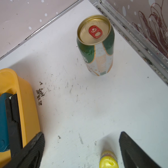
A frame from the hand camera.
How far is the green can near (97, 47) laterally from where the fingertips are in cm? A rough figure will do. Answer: 2 cm right
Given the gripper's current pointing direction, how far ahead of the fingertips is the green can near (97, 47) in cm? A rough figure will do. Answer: 9 cm
